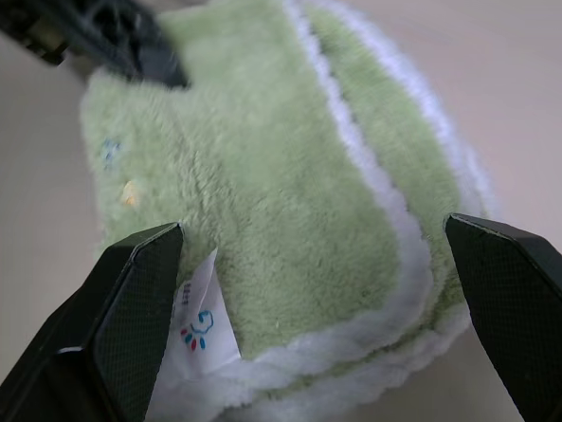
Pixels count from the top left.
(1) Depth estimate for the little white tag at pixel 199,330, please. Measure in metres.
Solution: About 0.092 m.
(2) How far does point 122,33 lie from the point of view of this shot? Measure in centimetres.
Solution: About 13.4 cm.
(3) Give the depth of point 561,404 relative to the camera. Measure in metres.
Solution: About 0.061 m.
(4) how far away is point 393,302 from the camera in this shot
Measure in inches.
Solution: About 3.9 in.
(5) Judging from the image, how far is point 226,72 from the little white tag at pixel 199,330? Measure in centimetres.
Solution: About 9.7 cm.
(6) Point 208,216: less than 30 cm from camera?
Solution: Yep.
